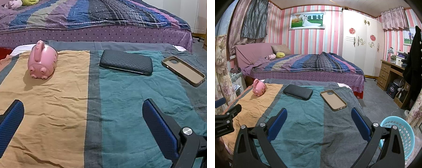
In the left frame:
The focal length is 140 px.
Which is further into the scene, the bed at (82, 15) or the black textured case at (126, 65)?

the bed

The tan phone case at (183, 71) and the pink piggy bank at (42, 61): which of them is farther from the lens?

the tan phone case

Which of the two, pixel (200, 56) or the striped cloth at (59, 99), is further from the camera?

pixel (200, 56)

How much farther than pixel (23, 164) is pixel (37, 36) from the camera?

about 73 centimeters

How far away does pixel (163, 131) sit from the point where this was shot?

about 8 centimeters

